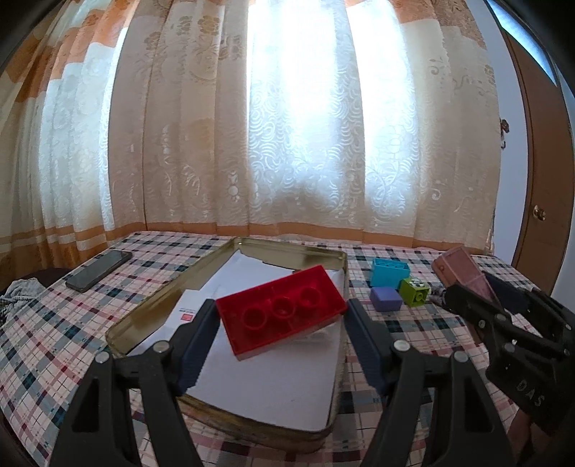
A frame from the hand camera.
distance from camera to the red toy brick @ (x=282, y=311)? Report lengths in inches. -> about 4.3 in
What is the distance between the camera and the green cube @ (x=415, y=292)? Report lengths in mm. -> about 271 mm
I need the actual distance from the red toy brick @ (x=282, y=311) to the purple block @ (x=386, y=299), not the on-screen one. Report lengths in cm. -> about 22.2 cm
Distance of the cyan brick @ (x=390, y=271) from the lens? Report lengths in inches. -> about 12.5 in
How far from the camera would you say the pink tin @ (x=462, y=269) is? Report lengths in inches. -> about 4.6 in
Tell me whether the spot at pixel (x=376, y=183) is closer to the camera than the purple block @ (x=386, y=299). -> no
